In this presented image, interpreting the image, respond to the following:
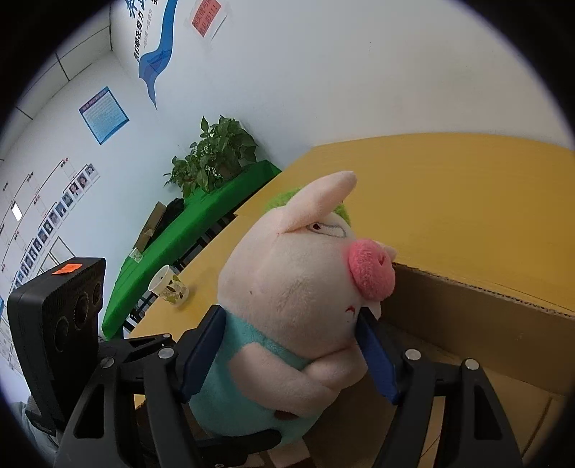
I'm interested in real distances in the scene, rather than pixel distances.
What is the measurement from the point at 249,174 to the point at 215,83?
51.5cm

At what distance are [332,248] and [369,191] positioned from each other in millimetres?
305

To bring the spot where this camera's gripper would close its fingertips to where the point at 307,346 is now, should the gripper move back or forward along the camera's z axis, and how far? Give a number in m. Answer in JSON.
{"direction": "back", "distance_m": 0.040}

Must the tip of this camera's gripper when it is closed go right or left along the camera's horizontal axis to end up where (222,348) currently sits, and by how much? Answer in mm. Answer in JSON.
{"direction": "left", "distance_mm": 33}

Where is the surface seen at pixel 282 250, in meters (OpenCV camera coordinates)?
(-0.003, 0.001, 0.095)

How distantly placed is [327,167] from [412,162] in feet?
0.771

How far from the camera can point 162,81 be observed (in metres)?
1.077

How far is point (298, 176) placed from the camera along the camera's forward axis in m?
0.593

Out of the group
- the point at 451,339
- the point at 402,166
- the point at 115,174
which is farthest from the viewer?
the point at 115,174

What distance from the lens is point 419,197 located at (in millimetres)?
282

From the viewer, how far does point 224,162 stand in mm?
985

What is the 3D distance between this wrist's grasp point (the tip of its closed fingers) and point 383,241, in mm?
185

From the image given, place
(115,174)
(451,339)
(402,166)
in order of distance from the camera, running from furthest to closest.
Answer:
(115,174), (402,166), (451,339)

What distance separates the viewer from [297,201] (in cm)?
10.2

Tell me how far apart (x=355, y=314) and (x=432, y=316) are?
0.244ft

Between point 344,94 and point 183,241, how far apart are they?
0.865m

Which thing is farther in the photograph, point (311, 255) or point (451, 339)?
point (451, 339)

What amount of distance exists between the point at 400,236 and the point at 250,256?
8.71 inches

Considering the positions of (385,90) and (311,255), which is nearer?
(311,255)

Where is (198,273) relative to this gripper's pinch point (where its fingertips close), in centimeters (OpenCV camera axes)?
(-21.2, 1.8, 35.2)

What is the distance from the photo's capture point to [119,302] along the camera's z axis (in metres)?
0.777

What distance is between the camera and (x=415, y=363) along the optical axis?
0.204 feet

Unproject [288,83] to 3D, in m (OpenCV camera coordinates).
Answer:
(-0.003, -0.556, 0.590)

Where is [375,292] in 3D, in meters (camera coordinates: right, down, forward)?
(0.040, 0.020, 0.096)

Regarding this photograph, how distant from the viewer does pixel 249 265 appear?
100 millimetres

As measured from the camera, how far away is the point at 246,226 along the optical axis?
1.712ft

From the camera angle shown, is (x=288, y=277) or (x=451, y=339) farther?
(x=451, y=339)
